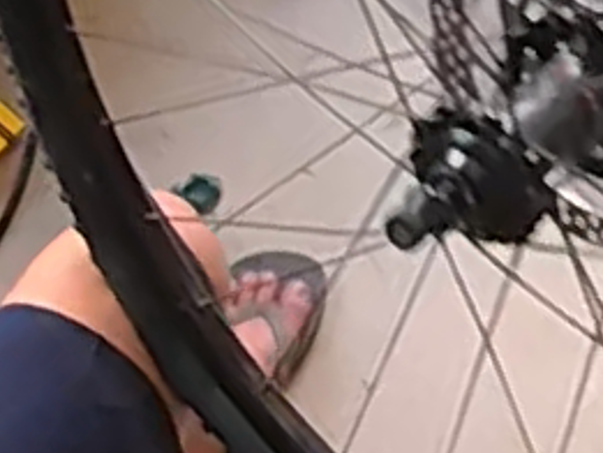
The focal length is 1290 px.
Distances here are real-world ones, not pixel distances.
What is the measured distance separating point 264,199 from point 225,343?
62.8 cm

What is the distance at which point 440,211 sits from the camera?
1.404ft

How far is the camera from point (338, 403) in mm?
1238

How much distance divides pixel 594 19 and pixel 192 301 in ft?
1.02

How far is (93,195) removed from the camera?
2.273ft

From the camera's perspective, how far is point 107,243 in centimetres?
69.9

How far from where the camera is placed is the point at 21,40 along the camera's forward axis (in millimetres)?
661

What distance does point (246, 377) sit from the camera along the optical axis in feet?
2.29

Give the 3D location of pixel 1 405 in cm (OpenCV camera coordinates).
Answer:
(-15.4, 9.2, 65.2)

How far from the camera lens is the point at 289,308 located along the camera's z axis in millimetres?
1255

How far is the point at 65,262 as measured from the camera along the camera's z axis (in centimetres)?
72.3

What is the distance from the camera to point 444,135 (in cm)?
43.9

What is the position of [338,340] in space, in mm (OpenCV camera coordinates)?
(33, 108, 1253)

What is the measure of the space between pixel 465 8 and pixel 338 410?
76.7 centimetres

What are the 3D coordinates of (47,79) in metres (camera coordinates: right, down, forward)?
(-0.133, -0.077, 0.668)
